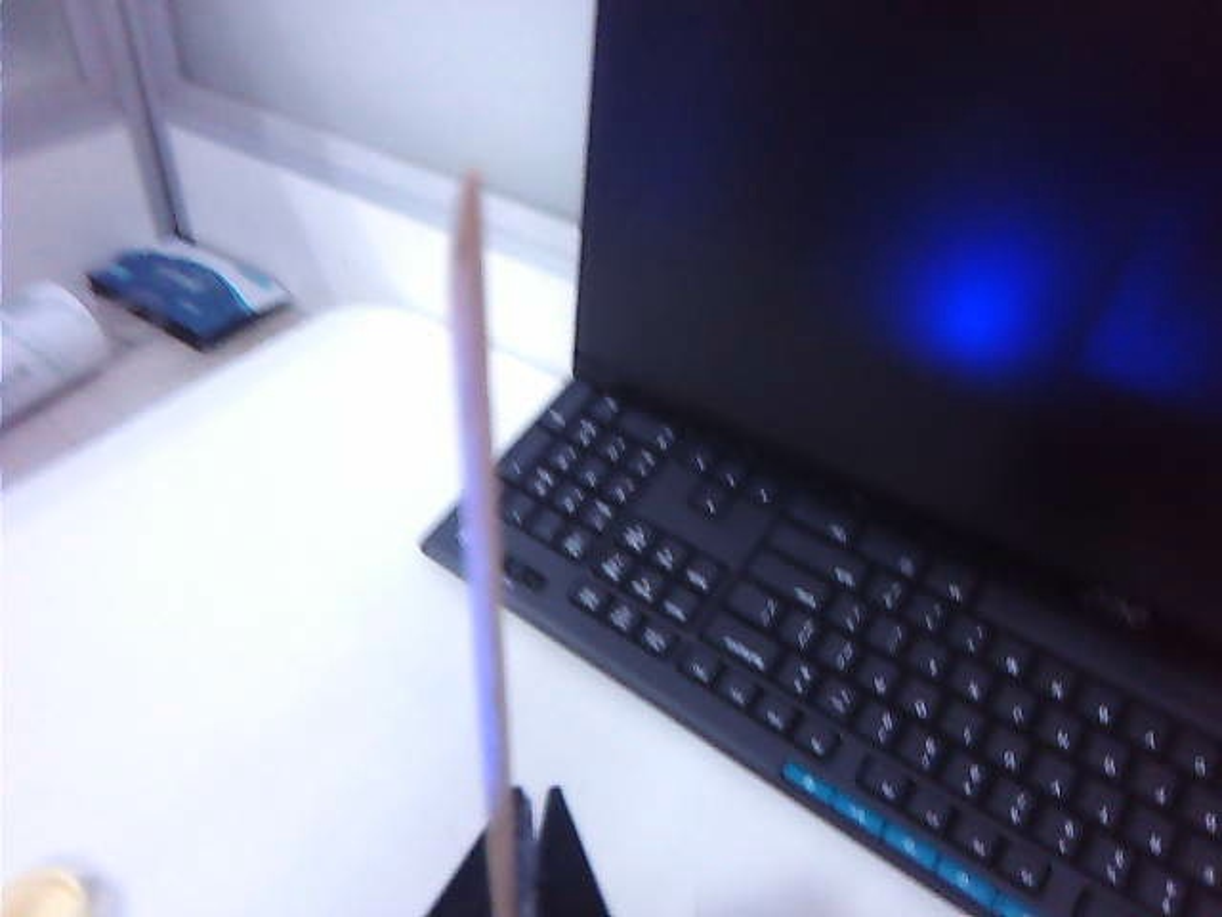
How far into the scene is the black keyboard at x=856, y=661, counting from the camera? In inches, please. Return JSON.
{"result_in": 15.6}

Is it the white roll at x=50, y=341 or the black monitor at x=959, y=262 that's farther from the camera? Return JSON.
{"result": "white roll"}

